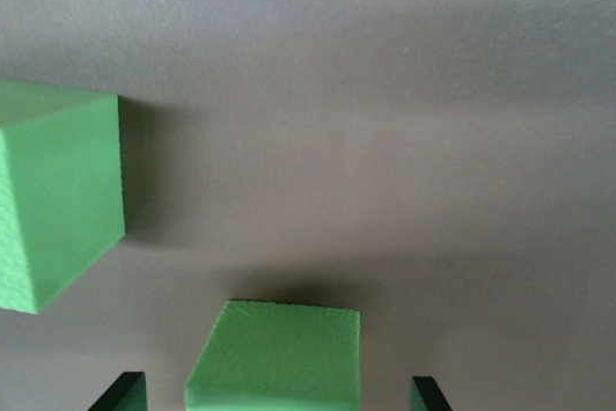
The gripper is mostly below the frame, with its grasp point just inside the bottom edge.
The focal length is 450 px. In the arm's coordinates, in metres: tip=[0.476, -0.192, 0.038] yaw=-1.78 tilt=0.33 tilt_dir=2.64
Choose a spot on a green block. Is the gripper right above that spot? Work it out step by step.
Green block: pixel (29, 200)
Where the gripper would land: (278, 398)
Error right in the image ≈ -0.069 m
Error up in the image ≈ 0.079 m
Image right, in the arm's axes = (cos(yaw), sin(yaw)) = (cos(-1.78), sin(-1.78)) = (-0.208, -0.978)
Image up, in the arm's axes = (-sin(yaw), cos(yaw)) = (0.978, -0.208)
Move = error right * image right + error up * image up = -0.069 * (-0.208, -0.978) + 0.079 * (0.978, -0.208) = (0.092, 0.051) m
Goal = tip + move = (0.476, -0.192) + (0.092, 0.051) = (0.568, -0.141) m
Distance to move = sqrt(0.092^2 + 0.051^2) = 0.105 m
Lined up (within 0.02 m)? 0.105 >= 0.02, so no
